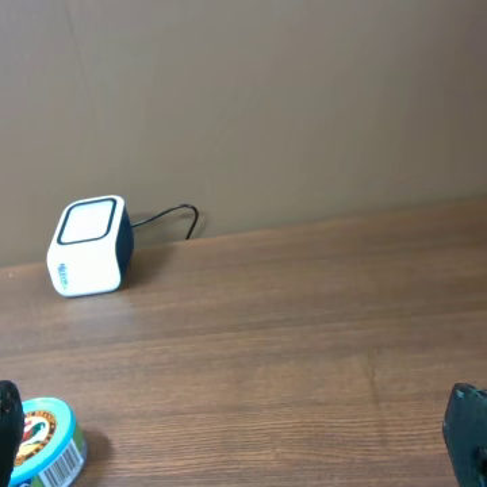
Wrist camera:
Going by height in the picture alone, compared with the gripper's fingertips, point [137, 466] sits lower.
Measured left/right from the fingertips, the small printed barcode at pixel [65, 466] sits 11 cm left.
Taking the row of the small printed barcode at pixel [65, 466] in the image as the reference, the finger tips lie above it.
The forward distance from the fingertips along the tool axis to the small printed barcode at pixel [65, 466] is 13 cm.
